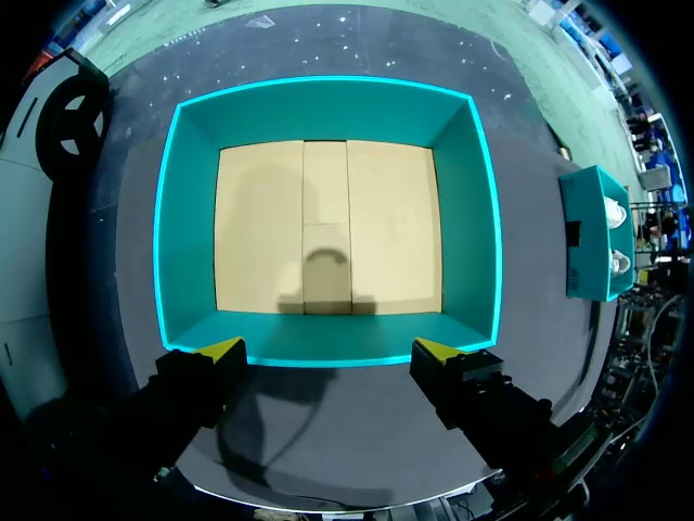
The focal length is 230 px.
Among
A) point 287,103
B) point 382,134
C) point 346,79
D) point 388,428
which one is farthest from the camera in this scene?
point 388,428

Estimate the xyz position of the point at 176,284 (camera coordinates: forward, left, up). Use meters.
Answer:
(0.222, 0.194, -0.030)

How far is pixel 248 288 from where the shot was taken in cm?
32.4

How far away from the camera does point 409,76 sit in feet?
1.067

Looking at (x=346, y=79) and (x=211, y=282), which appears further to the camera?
(x=211, y=282)

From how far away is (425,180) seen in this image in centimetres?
33.1

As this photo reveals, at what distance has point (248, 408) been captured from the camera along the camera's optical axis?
0.330 metres

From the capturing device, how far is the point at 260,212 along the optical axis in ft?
1.060

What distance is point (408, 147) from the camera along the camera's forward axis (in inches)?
12.94

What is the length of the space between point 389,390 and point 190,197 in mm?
423

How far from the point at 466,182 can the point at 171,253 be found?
0.367 meters

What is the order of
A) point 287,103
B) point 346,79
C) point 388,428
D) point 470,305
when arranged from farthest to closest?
point 388,428, point 470,305, point 287,103, point 346,79

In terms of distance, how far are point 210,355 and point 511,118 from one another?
24.73 inches

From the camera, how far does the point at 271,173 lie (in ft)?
1.056

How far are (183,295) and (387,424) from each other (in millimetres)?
398

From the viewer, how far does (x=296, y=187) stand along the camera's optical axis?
1.063 feet

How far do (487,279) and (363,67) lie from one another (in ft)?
1.373

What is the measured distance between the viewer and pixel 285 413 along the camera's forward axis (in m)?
0.332

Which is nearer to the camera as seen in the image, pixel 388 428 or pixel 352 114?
pixel 352 114

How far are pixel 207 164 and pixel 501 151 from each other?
53.2 centimetres

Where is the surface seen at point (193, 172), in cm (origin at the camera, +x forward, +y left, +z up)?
(24.8, 19.7, 11.9)

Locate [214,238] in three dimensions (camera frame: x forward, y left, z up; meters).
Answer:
(0.323, 0.197, 0.034)

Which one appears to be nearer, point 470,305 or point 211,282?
point 470,305
